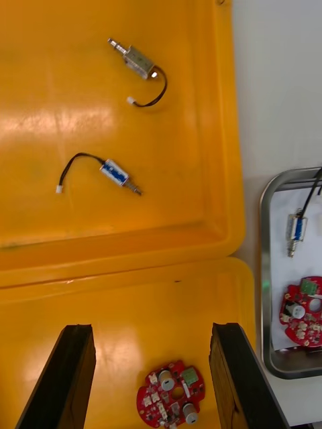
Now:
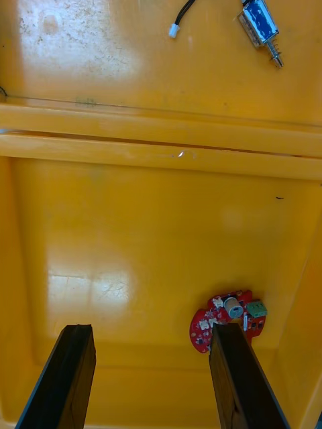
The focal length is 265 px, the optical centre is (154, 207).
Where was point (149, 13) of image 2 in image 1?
[40, 181]
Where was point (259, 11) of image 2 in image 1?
[111, 168]
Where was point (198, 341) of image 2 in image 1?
[148, 417]
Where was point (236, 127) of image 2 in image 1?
[100, 259]
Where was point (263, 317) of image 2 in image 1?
[200, 380]
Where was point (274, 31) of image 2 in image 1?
[126, 177]
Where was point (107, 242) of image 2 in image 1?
[50, 346]
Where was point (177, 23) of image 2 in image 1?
[60, 183]
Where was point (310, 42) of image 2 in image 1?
[158, 173]
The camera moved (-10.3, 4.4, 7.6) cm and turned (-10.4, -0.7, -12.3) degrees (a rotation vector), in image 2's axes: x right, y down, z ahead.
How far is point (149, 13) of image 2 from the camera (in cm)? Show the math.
Same point in image 1: (40, 181)
Lens distortion: too large to triangulate
Estimated depth: about 20.1 cm
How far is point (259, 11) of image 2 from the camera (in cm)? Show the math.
Same point in image 1: (111, 168)
Lens distortion: too large to triangulate
Estimated depth: about 19.0 cm
